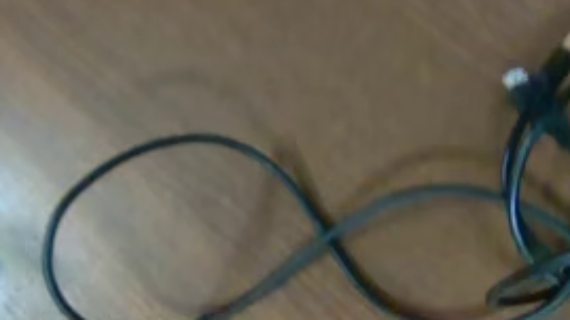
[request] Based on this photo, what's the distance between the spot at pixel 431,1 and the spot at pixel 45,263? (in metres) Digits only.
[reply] 0.292
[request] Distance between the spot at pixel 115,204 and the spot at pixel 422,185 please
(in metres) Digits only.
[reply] 0.193
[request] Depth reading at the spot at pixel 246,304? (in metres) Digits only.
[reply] 0.404
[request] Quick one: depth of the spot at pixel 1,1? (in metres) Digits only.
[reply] 0.491
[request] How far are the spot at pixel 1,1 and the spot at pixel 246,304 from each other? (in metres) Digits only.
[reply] 0.281
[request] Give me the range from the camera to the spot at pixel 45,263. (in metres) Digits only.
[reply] 0.441
